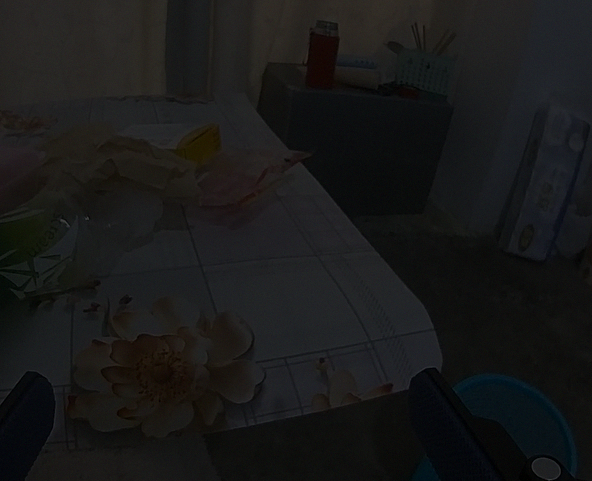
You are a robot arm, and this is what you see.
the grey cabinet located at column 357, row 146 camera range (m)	1.33
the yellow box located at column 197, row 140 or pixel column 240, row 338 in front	pixel column 240, row 338
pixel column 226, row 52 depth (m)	1.21
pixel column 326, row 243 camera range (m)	0.35
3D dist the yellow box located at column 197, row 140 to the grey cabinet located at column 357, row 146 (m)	1.01
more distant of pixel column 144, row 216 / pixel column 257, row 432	pixel column 257, row 432
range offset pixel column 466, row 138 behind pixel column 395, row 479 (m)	0.61
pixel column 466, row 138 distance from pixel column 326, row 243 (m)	1.23
